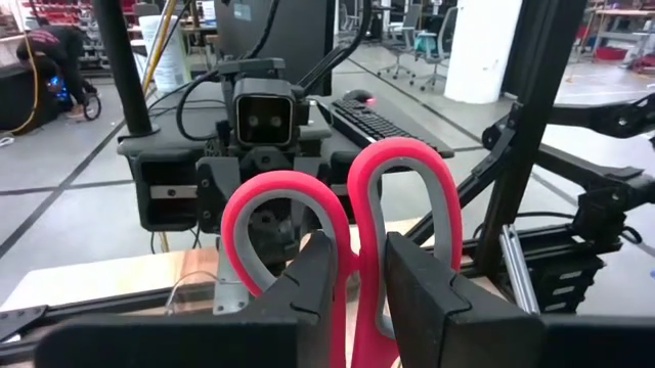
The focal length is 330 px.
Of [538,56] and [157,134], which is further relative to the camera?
[157,134]

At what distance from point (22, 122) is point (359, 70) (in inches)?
176.43

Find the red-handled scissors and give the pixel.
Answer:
[343, 221]

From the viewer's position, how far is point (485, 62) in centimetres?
399.4

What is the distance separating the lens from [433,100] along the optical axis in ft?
15.072

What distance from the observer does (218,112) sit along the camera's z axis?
847 millimetres

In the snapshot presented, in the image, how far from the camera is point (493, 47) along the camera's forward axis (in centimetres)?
389.0

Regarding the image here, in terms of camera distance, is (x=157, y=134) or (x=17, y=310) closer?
(x=17, y=310)

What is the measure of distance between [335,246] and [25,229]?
2766mm

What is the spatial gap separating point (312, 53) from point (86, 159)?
3174 millimetres

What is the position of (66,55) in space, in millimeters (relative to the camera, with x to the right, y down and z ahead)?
(-3093, -1538, 3832)

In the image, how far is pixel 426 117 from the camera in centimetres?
405.4

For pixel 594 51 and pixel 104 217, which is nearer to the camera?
pixel 104 217

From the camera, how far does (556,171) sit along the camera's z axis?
1.950 feet

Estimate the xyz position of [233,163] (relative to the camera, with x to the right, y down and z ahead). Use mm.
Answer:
(-68, -17, 233)

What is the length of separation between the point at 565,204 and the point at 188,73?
8.493ft

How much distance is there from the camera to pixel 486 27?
3.796 metres

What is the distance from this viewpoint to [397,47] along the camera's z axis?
5.489 meters
